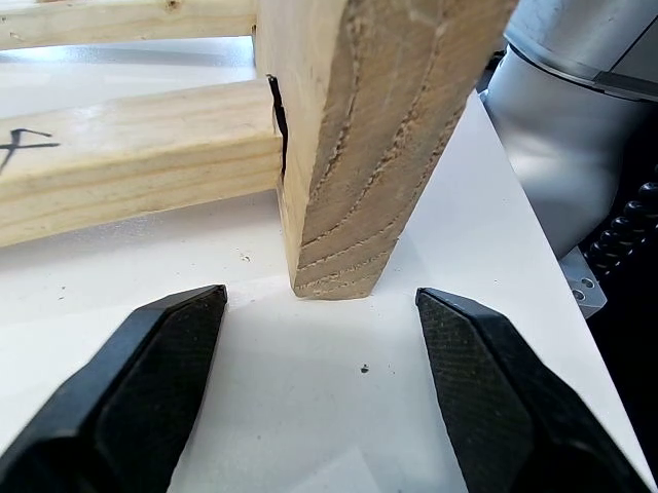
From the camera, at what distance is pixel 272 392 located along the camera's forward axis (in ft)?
0.292

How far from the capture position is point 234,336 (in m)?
0.097

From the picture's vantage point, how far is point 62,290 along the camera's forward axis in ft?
0.329

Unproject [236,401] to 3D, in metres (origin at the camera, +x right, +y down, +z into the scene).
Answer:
(-0.025, 0.037, 0.087)

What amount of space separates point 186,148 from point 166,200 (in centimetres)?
2.0

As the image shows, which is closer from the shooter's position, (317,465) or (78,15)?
(317,465)

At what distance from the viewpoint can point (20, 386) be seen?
8.5cm

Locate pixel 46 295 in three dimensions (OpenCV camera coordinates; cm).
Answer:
(-9.0, 0.8, 9.9)

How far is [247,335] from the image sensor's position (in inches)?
3.83

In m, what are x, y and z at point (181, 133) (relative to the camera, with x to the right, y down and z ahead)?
(-0.039, -0.036, 0.082)

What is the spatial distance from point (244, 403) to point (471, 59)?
9.3cm

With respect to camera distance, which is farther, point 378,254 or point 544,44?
point 544,44

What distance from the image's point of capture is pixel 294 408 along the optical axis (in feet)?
0.286

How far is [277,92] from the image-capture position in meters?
0.091

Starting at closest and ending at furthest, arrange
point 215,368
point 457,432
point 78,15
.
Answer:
point 457,432, point 215,368, point 78,15

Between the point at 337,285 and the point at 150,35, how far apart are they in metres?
0.176

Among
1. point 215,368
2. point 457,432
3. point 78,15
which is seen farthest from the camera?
point 78,15

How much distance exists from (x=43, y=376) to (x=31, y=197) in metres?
0.049

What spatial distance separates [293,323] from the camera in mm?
101

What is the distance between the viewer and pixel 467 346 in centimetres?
6.9

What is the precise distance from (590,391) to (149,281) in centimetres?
14.6

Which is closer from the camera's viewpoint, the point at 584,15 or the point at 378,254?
the point at 378,254

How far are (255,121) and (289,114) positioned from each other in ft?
0.041
